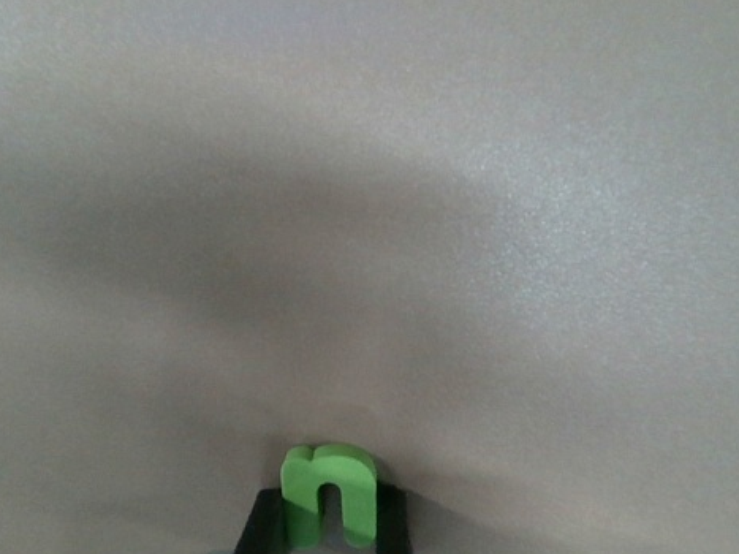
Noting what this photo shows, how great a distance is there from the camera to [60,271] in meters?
0.149

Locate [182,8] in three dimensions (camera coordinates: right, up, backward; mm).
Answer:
(-43, 62, -142)

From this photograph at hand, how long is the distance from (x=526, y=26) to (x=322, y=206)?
62 millimetres

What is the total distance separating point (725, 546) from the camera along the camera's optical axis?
15.2 cm

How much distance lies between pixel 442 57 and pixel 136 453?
0.399 feet

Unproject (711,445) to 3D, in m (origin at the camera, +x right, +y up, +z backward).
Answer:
(0.085, -0.042, -0.150)

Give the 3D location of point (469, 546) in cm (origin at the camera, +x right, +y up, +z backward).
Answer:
(2.5, -6.9, -15.4)

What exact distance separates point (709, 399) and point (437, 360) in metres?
0.068

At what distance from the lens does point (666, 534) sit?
152mm

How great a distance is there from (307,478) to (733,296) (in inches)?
4.40

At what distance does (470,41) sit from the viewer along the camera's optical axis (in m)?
0.142

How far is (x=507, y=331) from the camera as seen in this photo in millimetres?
148

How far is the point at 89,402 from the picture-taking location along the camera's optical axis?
15.2cm

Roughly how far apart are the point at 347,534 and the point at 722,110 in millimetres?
135

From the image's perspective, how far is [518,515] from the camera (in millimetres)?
152

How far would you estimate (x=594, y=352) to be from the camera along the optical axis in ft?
0.486

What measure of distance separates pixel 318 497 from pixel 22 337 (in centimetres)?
8.3

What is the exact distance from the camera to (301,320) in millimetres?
149
